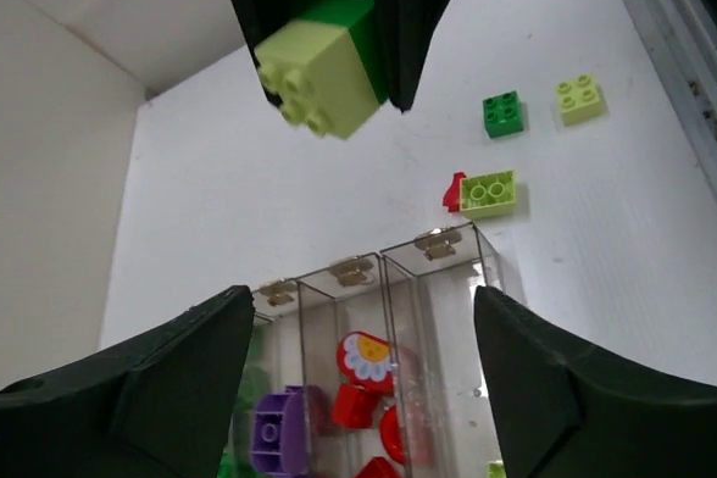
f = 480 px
Q1. Would shifting the gripper to the right, as the camera sees it, shrink its sideways misalignment with the green brick at (502, 116)?
A1. yes

Q2. To look directly at the green brick at (502, 116), should a person sharing the camera's viewpoint turn left or right?
A2. right

